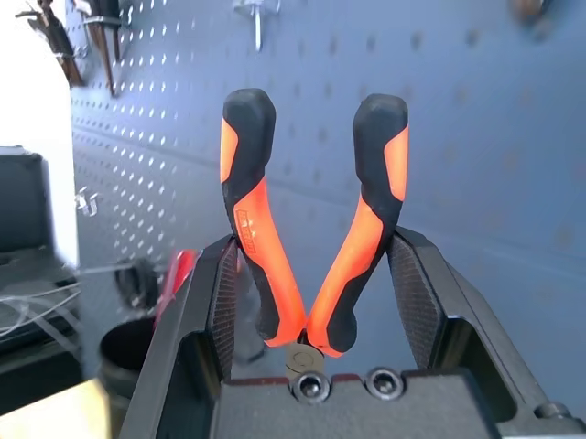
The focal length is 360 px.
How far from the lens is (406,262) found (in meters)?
0.12

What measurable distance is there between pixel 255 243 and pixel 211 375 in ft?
0.15

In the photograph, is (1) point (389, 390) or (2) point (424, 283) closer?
(1) point (389, 390)

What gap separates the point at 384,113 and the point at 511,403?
0.258 ft

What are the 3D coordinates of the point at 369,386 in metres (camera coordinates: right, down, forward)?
(0.016, 0.032, 0.069)

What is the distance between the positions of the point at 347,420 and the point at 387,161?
76mm

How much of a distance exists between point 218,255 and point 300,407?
6.5 centimetres

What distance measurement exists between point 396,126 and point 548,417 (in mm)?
79

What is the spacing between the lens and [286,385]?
0.07 m

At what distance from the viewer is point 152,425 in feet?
0.23

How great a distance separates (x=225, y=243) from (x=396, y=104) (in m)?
0.07

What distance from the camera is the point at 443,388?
0.07 metres

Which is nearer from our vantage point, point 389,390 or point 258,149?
point 389,390

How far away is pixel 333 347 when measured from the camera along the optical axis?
139mm

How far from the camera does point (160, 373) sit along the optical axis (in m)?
0.08

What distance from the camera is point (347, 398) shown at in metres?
0.07

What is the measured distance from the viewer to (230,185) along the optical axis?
122 mm

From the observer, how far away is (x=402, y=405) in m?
0.07

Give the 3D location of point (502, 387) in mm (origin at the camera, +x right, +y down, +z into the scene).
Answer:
(45, 36, 76)

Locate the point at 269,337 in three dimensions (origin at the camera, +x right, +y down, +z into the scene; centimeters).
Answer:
(-0.8, 4.6, 14.1)
